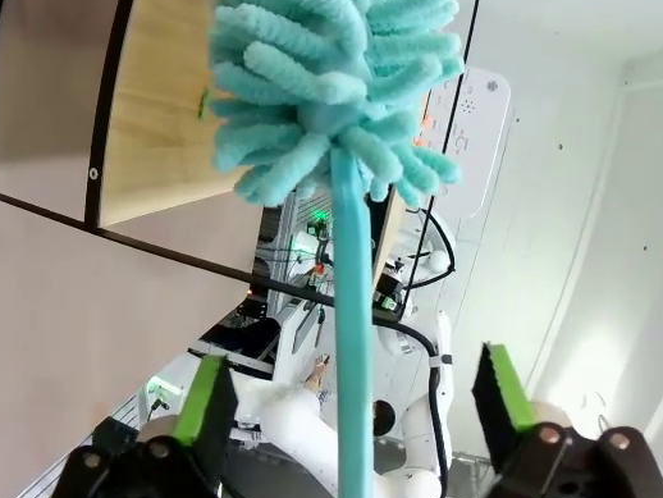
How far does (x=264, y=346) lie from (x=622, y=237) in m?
2.474

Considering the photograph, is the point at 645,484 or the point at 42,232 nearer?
the point at 645,484

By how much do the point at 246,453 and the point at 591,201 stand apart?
12.116 feet

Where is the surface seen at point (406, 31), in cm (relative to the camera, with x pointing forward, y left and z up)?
(11.0, -1.9, 5.6)

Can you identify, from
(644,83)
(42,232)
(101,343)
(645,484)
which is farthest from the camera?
(644,83)

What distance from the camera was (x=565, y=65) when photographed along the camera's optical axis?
10.313 ft

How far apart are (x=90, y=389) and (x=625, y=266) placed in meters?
3.121

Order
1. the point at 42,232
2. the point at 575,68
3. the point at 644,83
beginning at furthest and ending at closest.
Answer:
the point at 575,68, the point at 644,83, the point at 42,232

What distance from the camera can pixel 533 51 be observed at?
3201 millimetres

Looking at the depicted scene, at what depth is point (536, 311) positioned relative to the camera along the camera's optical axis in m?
3.665

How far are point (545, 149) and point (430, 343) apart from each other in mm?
2868

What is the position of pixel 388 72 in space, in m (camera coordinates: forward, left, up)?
(0.109, -0.014, 0.044)

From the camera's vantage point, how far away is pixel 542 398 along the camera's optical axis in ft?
11.850

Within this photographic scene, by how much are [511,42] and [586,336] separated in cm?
233.4

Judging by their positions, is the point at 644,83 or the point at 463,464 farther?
the point at 463,464

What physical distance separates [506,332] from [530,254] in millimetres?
719

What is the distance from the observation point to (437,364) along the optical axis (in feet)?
3.614

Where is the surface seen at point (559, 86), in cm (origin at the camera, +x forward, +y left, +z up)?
(320.1, -179.9, 127.0)

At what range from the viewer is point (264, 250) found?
7.130ft

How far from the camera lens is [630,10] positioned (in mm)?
2080

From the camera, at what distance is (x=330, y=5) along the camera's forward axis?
0.093 meters

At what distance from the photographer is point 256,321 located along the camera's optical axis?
8.738 feet

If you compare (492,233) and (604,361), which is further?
(492,233)
